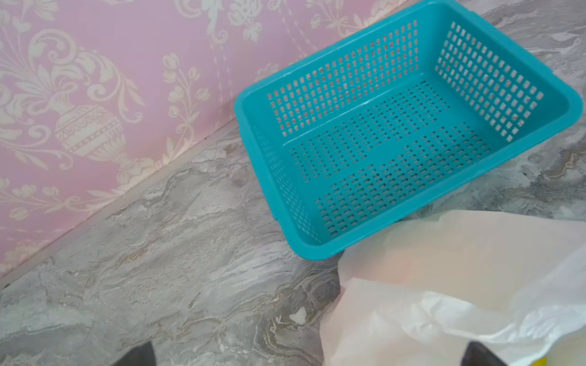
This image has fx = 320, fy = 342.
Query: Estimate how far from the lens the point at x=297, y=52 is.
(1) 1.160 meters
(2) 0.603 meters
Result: 2
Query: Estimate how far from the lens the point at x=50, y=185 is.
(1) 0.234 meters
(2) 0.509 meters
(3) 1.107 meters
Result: 2
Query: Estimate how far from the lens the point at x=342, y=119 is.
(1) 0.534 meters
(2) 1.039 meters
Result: 1
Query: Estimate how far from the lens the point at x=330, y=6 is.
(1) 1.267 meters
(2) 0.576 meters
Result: 2
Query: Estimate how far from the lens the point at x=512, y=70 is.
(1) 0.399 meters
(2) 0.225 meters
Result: 1
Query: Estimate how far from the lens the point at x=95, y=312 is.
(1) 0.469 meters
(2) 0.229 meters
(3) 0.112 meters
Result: 1
